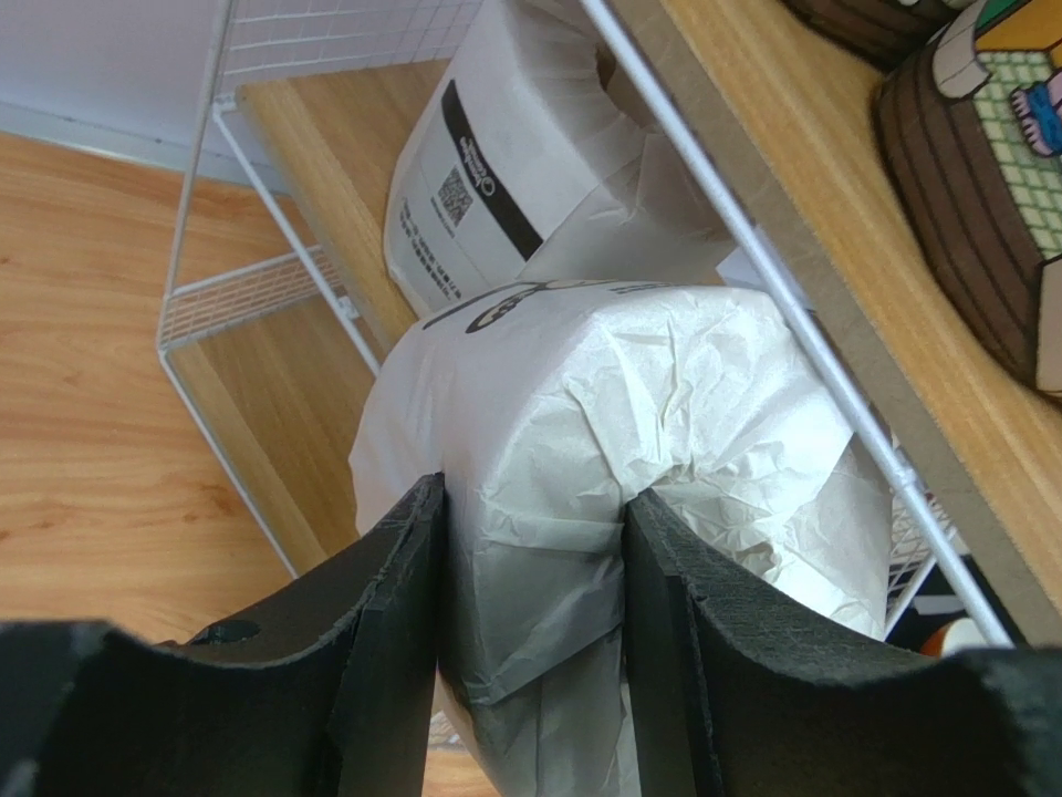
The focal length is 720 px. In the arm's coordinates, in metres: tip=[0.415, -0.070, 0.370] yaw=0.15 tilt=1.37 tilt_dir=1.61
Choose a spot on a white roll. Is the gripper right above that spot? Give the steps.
White roll: pixel (653, 399)
Going straight down, the gripper lands at: (536, 496)
Error right in the picture: about 0.004 m
Error up in the picture: about 0.007 m
Picture right, in the arm's axes = (cos(yaw), sin(yaw)) = (cos(0.15), sin(0.15)) = (0.989, 0.149)
Picture up, in the arm's axes = (-sin(yaw), cos(yaw)) = (-0.149, 0.989)
Move = error right * picture right + error up * picture up = 0.004 * (0.989, 0.149) + 0.007 * (-0.149, 0.989) = (0.003, 0.008) m
New position = tip + move = (0.415, -0.070) + (0.003, 0.008) = (0.418, -0.062) m
Length of the move = sqrt(0.003^2 + 0.008^2) = 0.009 m
Lined up (within 0.02 m)? 0.009 < 0.02, so yes
